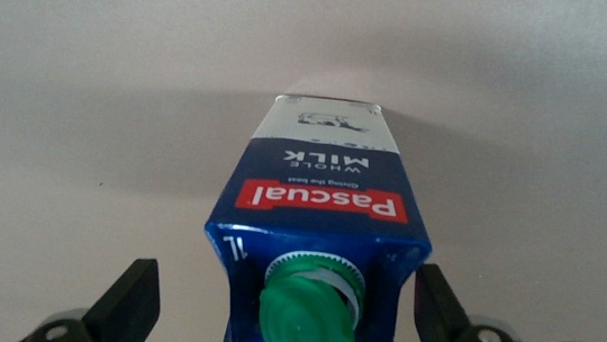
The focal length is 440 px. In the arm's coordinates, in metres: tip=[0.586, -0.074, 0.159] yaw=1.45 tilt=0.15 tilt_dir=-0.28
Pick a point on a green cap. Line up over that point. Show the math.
Green cap: at (307, 322)
Spot straight below the gripper: (287, 286)
Offset right in the picture ≈ 0.010 m
Offset up in the picture ≈ 0.019 m (measured parallel to the ground, though from here the point appears below the landing spot)
Picture right, in the arm's axes = (cos(yaw), sin(yaw)) = (cos(1.45), sin(1.45)) = (0.121, 0.993)
Picture up, in the arm's axes = (-sin(yaw), cos(yaw)) = (-0.993, 0.121)
Move = offset right × picture right + offset up × picture up = 0.010 × (0.121, 0.993) + 0.019 × (-0.993, 0.121) = (-0.018, 0.012) m
New position = tip + move = (0.586, -0.074) + (-0.018, 0.012) = (0.568, -0.062) m
Length of the move = √((-0.018)² + 0.012²) = 0.022 m
Lined up before the move (within 0.02 m)? 0.022 ≥ 0.02, so no
